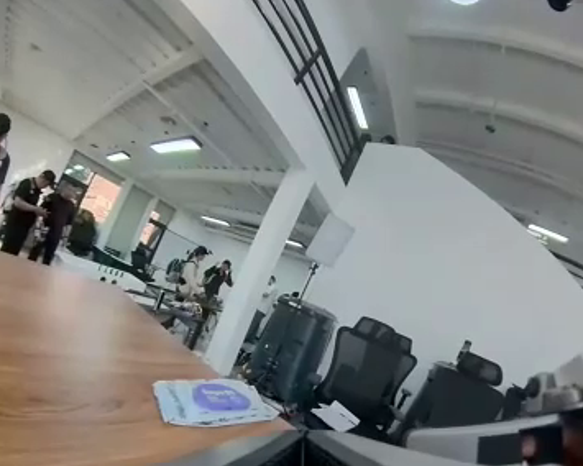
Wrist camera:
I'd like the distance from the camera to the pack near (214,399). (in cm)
The depth is 34.6 cm.
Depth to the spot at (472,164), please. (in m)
Roughly 5.223 m from the viewpoint.
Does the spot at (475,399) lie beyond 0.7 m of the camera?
Yes.
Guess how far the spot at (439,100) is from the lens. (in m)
That's 4.311 m.
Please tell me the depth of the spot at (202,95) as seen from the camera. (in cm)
Close to 269.3 cm.
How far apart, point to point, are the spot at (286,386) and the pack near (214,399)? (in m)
I get 1.968 m.
